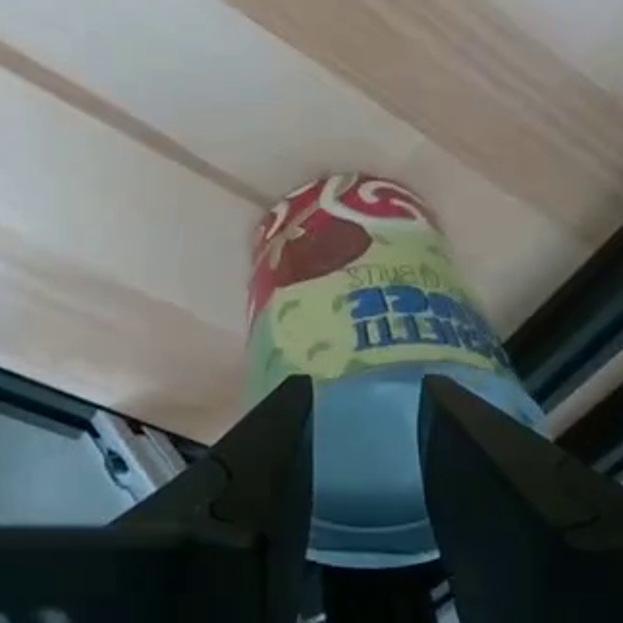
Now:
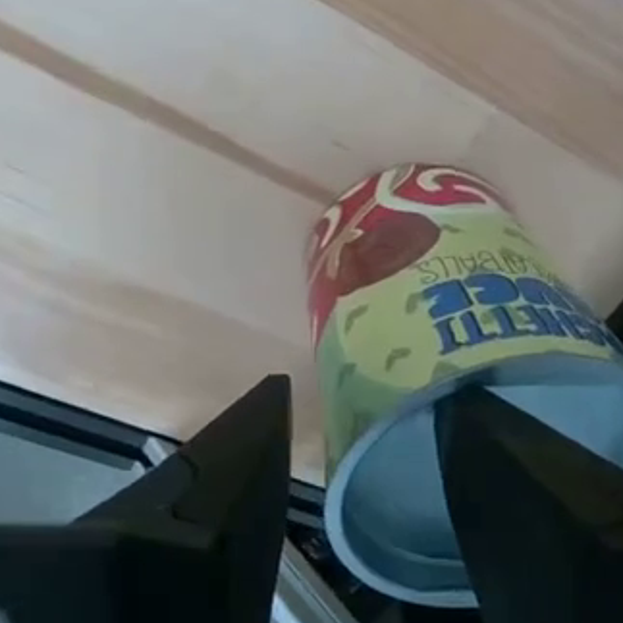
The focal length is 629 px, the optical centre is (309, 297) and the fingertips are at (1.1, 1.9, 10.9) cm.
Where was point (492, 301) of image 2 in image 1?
[404, 310]
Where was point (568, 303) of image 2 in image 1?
[468, 319]
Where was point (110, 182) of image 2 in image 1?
[73, 179]
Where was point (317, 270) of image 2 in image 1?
[260, 259]
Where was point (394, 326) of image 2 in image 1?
[320, 321]
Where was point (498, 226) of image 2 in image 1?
[422, 243]
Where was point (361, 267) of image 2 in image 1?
[299, 264]
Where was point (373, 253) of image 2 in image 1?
[310, 253]
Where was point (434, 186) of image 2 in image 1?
[373, 198]
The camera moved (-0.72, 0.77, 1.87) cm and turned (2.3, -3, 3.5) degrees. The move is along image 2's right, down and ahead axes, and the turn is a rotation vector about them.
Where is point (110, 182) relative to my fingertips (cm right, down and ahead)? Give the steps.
In image 1: (73, 179)
Lens distortion: small
Without the rotation = (73, 179) rotated by (-2.3, 3, -3.5) degrees = (105, 220)
Shift in y = 220 - 182 = 38 px
Pixels from centre = 220 - 297 = -77 px
Depth = (focal length · move down - pixels from centre · move ahead) / shift = (629 · 0.77 - (-77) · 1.87) / 38 = (484.33 - (-143.99)) / 38 = 628.32 / 38 = 16.5 cm
Right of the camera = (x - centre x) · depth / focal length = (110 - 309) · 16.5 / 629 = -5.2 cm
Down from the camera = (y - centre y) · depth / focal length = (182 - 297) · 16.5 / 629 = -3.0 cm
Offset = (right, down, depth) - fingertips = (-5.2, -3.0, 16.5) - (1.1, 1.9, 10.9) = (-6.3, -4.9, 5.6) cm
Between the fingers? no
